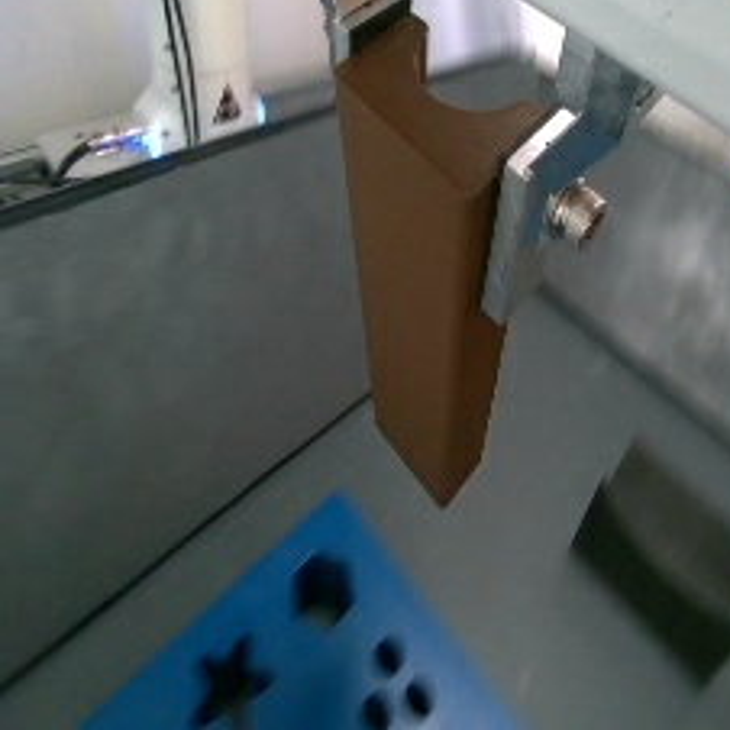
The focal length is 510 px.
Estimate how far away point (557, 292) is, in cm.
64.9
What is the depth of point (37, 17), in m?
0.716
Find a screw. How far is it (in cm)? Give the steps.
Location: (576, 214)
Opposite edges: (551, 201), (600, 225)
Size in pixels = sqrt((600 - 551)**2 + (225 - 201)**2) = 55 px
True size ~ 1.1 cm
Depth = focal length * true size / size in pixels = 510 * 1.1 / 55 = 10.2 cm
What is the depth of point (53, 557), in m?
0.342
